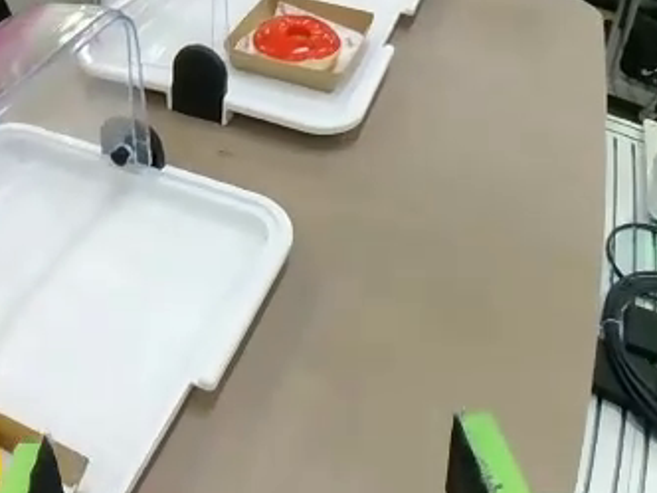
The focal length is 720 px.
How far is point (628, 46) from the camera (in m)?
2.19
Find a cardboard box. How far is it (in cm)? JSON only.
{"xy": [357, 20], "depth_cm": 79.6}
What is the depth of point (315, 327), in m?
0.52
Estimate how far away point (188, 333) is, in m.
0.50
